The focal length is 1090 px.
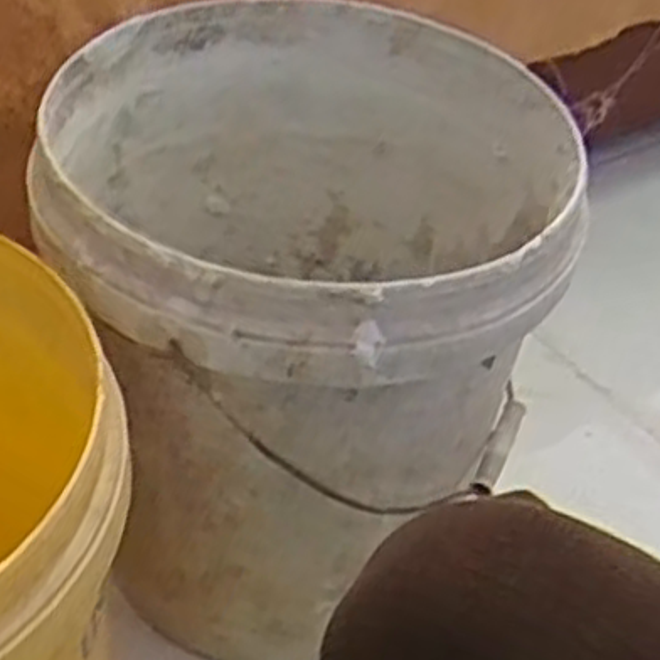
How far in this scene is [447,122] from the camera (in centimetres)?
74.8

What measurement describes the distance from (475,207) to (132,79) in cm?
24.2

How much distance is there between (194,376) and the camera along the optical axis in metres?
0.553

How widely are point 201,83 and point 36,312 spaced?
27.9 cm

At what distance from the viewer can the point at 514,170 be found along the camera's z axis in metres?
0.703

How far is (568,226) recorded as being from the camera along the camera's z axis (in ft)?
1.880

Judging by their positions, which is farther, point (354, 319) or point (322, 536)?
point (322, 536)

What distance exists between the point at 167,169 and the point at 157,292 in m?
0.271

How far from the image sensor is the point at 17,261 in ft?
1.773

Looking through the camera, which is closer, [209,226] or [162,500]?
[162,500]

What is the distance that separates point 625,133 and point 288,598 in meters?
0.740

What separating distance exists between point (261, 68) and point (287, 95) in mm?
26

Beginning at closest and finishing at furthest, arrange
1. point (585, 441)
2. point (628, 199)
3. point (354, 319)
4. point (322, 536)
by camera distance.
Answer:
point (354, 319), point (322, 536), point (585, 441), point (628, 199)

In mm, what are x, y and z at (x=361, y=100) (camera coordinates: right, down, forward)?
(20, -156, 770)

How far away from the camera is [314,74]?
76.8 centimetres

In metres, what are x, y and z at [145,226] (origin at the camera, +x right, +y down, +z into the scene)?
(-0.135, -0.075, 0.797)

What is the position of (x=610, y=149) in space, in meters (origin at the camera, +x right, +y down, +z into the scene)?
(0.300, -0.192, 1.228)

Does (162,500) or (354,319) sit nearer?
(354,319)

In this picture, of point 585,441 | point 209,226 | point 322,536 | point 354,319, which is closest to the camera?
point 354,319

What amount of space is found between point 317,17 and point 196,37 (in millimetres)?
82

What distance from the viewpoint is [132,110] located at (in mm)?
740

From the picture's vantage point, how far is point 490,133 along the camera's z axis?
2.345ft

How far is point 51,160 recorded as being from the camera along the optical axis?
0.573 metres
